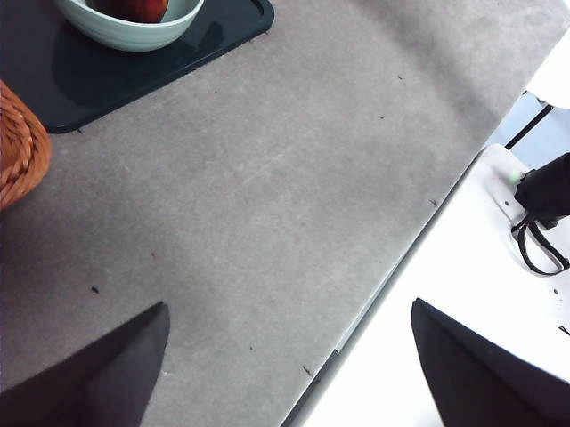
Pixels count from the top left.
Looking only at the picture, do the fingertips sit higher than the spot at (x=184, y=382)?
yes
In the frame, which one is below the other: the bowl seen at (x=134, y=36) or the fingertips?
the fingertips
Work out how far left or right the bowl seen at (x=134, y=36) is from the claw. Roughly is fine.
left 11 centimetres
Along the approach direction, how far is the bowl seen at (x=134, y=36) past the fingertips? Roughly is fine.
21 centimetres
